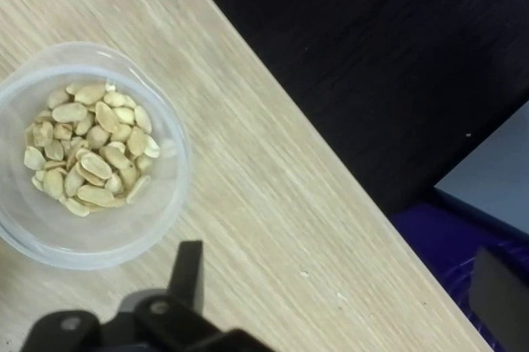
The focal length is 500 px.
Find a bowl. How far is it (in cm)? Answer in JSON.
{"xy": [73, 242], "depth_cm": 24.3}
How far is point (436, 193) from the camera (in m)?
1.16
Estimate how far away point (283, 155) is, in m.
0.30
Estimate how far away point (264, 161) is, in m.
0.30
